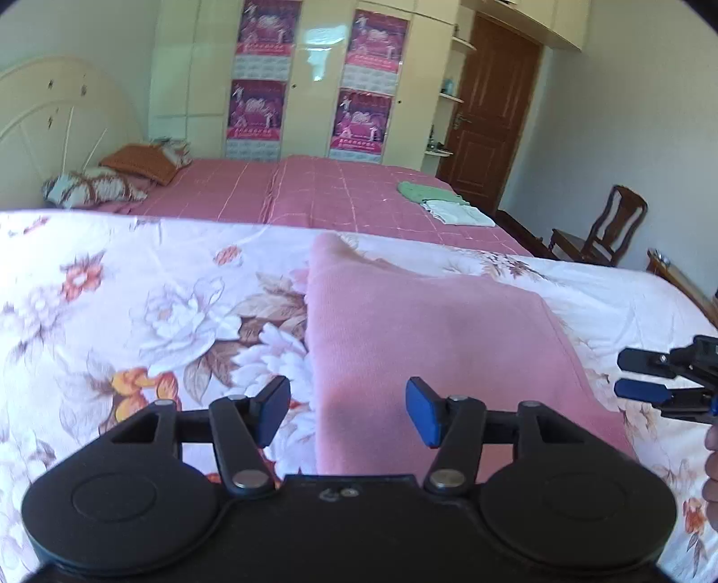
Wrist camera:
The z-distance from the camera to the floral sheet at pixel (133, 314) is 9.7 inches.
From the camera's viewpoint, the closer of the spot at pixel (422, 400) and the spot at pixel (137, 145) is the spot at pixel (422, 400).
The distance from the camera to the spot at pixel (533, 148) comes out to 105.0 inches.
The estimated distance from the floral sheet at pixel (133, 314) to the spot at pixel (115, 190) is 42.0 inches.
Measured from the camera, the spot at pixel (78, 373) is 7.3 inches away.
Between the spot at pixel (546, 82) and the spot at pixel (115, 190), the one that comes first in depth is the spot at pixel (115, 190).
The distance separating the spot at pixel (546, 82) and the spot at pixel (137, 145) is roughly 134.4 inches.
